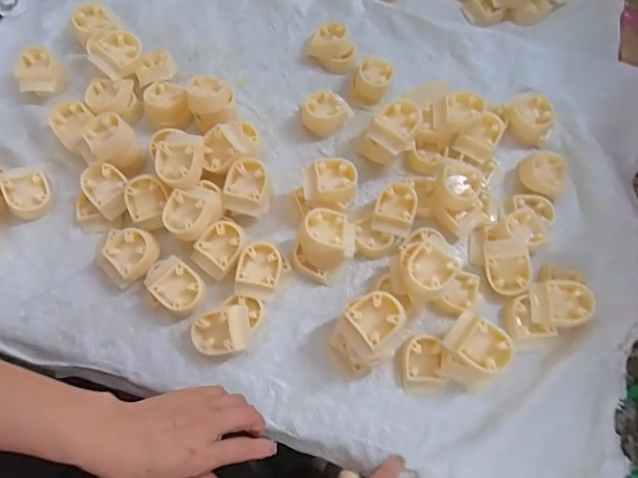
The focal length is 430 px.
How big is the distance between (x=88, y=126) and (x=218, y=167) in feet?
0.532

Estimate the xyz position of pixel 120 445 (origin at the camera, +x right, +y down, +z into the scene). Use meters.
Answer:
(-0.147, 0.152, 0.315)

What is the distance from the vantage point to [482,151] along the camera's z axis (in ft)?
1.779

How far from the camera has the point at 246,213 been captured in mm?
492

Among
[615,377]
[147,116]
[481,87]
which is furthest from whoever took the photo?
[481,87]

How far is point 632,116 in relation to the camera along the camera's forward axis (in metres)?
0.568

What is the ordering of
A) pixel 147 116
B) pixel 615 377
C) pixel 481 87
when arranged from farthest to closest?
pixel 481 87
pixel 147 116
pixel 615 377

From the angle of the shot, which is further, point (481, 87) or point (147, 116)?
point (481, 87)

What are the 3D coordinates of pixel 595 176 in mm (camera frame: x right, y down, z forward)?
(358, -81, 552)

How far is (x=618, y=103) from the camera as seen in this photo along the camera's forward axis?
0.579 metres

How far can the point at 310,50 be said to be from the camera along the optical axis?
60.7 centimetres

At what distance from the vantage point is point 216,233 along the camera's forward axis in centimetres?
48.3

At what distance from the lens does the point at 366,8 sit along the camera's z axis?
2.097 feet

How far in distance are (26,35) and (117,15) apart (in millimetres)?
131

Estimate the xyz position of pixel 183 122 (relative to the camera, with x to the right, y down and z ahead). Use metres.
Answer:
(-0.178, -0.153, 0.562)

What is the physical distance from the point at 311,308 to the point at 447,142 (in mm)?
281

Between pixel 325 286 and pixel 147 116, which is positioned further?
pixel 147 116

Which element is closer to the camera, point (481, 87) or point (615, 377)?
point (615, 377)

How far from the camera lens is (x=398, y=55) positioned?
2.097 ft

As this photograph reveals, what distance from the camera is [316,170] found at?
1.605 feet

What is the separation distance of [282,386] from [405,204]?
0.824ft

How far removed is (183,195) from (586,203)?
1.617 feet

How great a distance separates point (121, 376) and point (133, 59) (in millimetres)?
391
